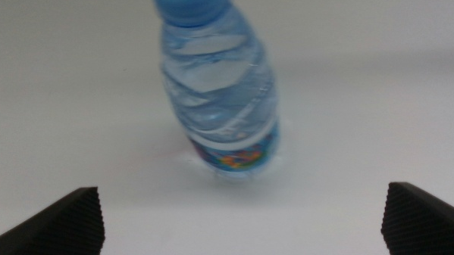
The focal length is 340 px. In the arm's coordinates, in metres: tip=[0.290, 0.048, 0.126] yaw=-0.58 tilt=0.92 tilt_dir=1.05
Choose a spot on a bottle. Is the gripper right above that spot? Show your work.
Bottle: at (217, 70)
Where the gripper would land: below the image
Error right in the image ≈ -0.012 m
Error up in the image ≈ 0.065 m
Image right, in the arm's axes = (cos(yaw), sin(yaw)) = (cos(-0.58), sin(-0.58)) = (0.836, -0.548)
Image up, in the arm's axes = (-sin(yaw), cos(yaw)) = (0.548, 0.836)
Move = error right × image right + error up × image up = -0.012 × (0.836, -0.548) + 0.065 × (0.548, 0.836) = (0.026, 0.061) m
Target = tip + move = (0.290, 0.048) + (0.026, 0.061) = (0.316, 0.109) m
Distance to move = √(0.026² + 0.061²) = 0.066 m
Lined up (within 0.02 m)? 0.066 ≥ 0.02, so no
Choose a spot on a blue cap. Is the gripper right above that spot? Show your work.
Blue cap: at (191, 2)
Where the gripper would land: below the image
Error right in the image ≈ -0.015 m
Error up in the image ≈ 0.057 m
Image right, in the arm's axes = (cos(yaw), sin(yaw)) = (cos(-0.58), sin(-0.58)) = (0.836, -0.548)
Image up, in the arm's axes = (-sin(yaw), cos(yaw)) = (0.548, 0.836)
Move = error right × image right + error up × image up = -0.015 × (0.836, -0.548) + 0.057 × (0.548, 0.836) = (0.019, 0.056) m
Target = tip + move = (0.290, 0.048) + (0.019, 0.056) = (0.309, 0.104) m
Distance to move = √(0.019² + 0.056²) = 0.059 m
Lined up (within 0.02 m)? 0.059 ≥ 0.02, so no
